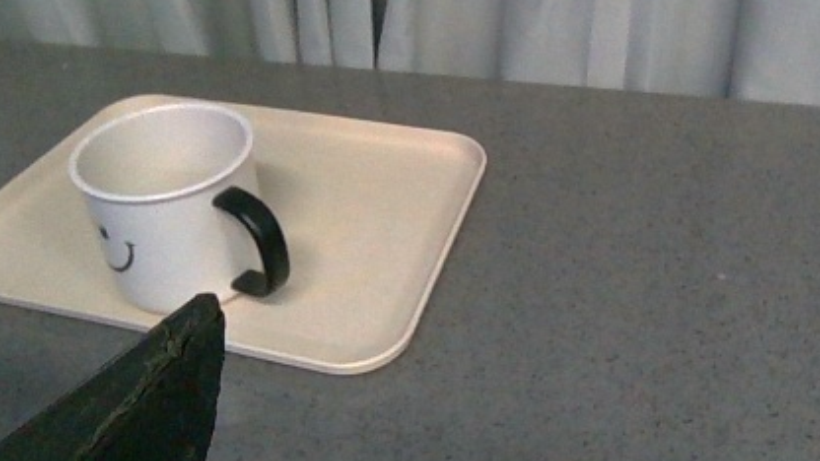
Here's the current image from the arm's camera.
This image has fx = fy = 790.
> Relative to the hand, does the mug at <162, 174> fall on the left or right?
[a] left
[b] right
a
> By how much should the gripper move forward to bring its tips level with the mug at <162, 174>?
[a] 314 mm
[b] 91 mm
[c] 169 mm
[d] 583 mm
a
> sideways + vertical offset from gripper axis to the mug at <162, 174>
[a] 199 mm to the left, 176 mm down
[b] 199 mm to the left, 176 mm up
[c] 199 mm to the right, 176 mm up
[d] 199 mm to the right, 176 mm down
a
